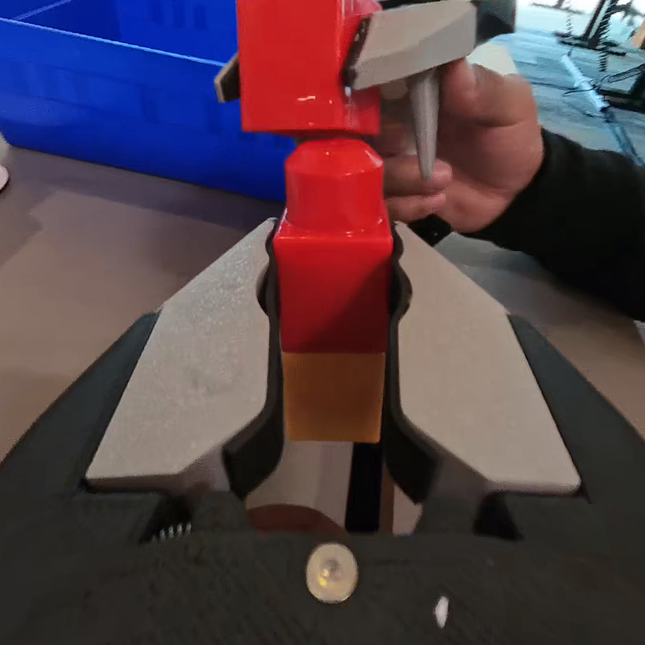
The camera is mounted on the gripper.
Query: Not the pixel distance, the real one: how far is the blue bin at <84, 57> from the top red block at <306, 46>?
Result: 239 millimetres
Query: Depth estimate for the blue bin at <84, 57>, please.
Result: 264 millimetres
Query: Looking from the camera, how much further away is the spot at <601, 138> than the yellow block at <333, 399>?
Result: 2076 millimetres
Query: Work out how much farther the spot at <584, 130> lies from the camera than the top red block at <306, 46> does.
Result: 2151 millimetres
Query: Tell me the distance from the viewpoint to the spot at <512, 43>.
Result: 3116 millimetres
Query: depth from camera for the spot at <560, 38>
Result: 3359 millimetres
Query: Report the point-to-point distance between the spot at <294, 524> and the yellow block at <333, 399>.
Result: 81 millimetres
